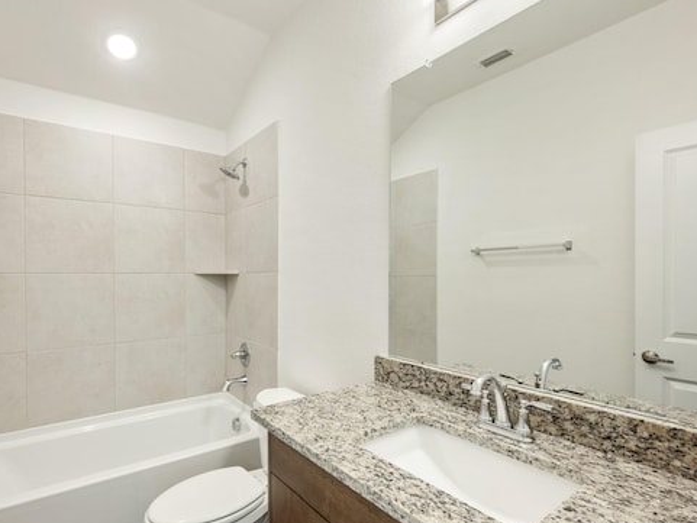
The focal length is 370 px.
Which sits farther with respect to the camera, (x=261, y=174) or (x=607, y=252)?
(x=261, y=174)

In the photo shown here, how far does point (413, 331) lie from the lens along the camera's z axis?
1304 mm

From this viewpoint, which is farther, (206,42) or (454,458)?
(206,42)

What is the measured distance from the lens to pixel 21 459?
1704 millimetres

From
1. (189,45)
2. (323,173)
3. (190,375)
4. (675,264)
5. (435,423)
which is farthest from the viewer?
(190,375)

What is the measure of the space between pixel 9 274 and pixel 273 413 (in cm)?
176

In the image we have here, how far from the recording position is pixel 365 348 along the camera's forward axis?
56.8 inches

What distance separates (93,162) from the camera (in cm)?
202

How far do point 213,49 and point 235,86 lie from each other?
25 cm

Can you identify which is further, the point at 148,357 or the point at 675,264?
the point at 148,357

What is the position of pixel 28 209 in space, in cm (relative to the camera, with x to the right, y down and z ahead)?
(-171, -28, 182)

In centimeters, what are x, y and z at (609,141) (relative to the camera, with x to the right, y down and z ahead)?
(59, -27, 91)

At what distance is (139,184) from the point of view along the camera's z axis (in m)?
2.17

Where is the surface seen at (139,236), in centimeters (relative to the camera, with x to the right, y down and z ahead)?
(-130, -15, 216)

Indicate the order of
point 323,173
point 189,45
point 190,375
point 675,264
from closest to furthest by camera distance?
point 675,264 < point 323,173 < point 189,45 < point 190,375

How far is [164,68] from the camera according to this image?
6.71 feet

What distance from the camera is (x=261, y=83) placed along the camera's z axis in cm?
213

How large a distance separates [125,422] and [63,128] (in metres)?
1.72

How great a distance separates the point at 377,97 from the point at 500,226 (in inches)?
27.2

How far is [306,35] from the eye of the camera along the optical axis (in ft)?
5.87

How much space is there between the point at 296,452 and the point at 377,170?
3.29ft

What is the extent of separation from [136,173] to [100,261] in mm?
578

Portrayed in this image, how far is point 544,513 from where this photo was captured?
0.77m
